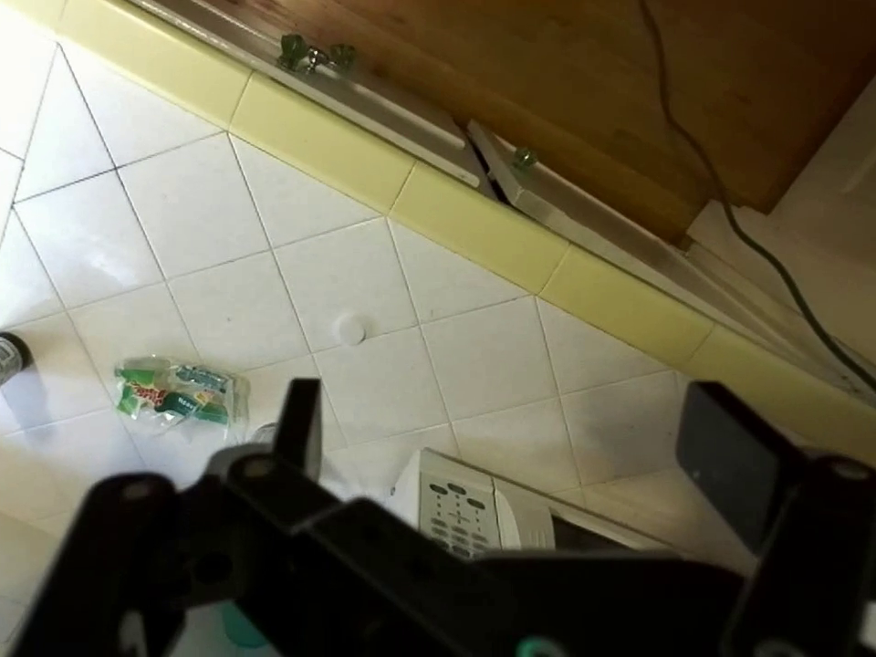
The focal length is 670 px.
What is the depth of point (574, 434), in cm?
67.0
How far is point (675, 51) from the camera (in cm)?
134.0
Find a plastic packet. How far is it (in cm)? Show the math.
Pixel: (172, 393)
Opposite edges: (117, 390), (245, 407)
Apparent span = sqrt((245 - 117)^2 + (407 - 390)^2) = 129 px
Physical span ≈ 12.6 cm
Depth = focal length * physical span / apparent span = 670 * 12.6 / 129 = 65.4 cm
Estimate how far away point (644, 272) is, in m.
0.63
